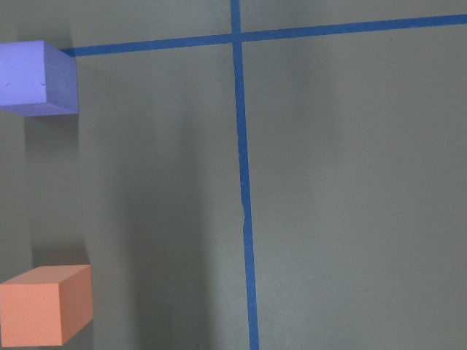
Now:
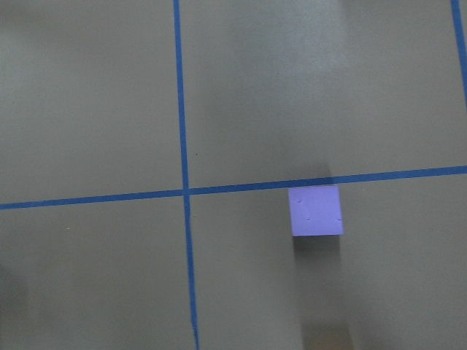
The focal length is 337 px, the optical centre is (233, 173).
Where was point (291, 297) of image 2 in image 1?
[22, 197]
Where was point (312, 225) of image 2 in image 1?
[11, 92]
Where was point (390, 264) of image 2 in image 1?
[135, 153]
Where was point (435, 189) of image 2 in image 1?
[188, 63]
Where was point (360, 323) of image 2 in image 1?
[99, 223]
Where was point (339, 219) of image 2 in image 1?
[43, 83]
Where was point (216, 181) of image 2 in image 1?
out of view
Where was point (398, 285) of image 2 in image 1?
[143, 177]
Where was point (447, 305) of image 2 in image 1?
[194, 197]
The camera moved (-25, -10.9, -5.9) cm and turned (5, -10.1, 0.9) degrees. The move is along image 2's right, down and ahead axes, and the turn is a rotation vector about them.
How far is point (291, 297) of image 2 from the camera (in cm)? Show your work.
Match in image 1: (22, 197)
Lens distortion: small
With the camera's turn undone = (22, 197) rotated by (-5, 10.1, -0.9) degrees = (96, 226)
Shift in x = 96 − 291 = -195 px
Pixels from centre = 96 − 233 = -137 px
Depth = (focal length × move right − pixels from centre × move ahead) ÷ shift = (337 × (-25) − (-137) × (-5.9)) ÷ (-195) = (-8425 − 808.3) ÷ (-195) = -9233.3 ÷ (-195) = 47.4 cm
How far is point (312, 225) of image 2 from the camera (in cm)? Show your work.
Match in image 1: (11, 92)
Lens distortion: small
With the camera's turn undone = (11, 92) rotated by (-5, 10.1, -0.9) degrees = (90, 131)
Shift in x = 90 − 312 = -222 px
Pixels from centre = 90 − 233 = -143 px
Depth = (focal length × move right − pixels from centre × move ahead) ÷ shift = (337 × (-25) − (-143) × (-5.9)) ÷ (-222) = (-8425 − 843.7) ÷ (-222) = -9268.7 ÷ (-222) = 41.8 cm
